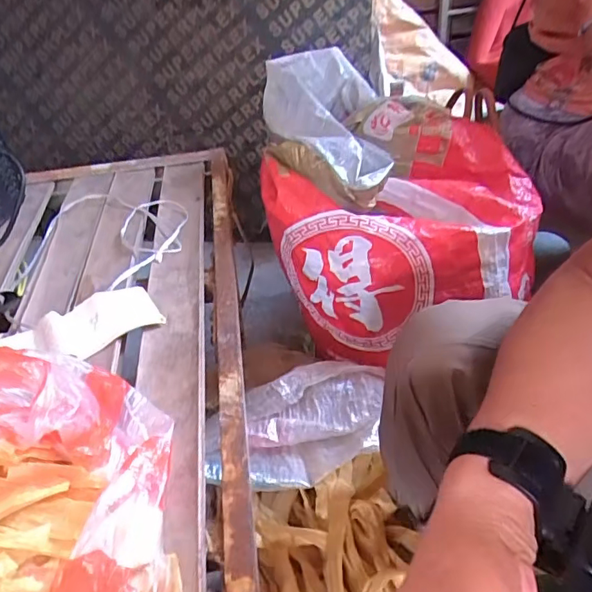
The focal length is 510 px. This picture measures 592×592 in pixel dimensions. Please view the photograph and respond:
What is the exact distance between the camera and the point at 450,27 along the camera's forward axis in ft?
5.713

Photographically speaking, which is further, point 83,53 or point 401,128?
point 83,53

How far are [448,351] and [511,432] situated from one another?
10.5 cm

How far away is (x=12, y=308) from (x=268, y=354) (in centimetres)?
39.9

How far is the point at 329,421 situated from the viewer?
24.18 inches

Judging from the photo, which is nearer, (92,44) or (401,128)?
(401,128)

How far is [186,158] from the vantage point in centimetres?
78.0

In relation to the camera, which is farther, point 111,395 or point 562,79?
point 562,79

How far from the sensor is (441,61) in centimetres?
151.7

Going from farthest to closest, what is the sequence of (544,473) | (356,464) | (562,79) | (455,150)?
1. (562,79)
2. (455,150)
3. (356,464)
4. (544,473)

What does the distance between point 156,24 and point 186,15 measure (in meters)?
0.077

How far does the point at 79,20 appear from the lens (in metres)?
1.131

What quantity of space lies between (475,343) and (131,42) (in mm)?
1123

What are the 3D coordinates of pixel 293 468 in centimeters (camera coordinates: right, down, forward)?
(-0.3, 19.4, 57.7)

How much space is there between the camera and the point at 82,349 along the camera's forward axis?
475 millimetres

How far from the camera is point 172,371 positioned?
0.462 meters

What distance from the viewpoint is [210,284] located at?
57.1 cm

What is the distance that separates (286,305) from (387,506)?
2.075 feet

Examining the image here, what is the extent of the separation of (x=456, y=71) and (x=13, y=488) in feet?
5.401

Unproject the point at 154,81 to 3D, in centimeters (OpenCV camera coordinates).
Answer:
(-33.5, -50.6, 121.3)

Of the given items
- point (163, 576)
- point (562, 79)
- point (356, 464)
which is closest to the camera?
point (163, 576)

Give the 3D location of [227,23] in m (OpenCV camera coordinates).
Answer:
(-0.148, -0.588, 1.109)

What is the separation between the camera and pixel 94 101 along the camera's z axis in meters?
1.234
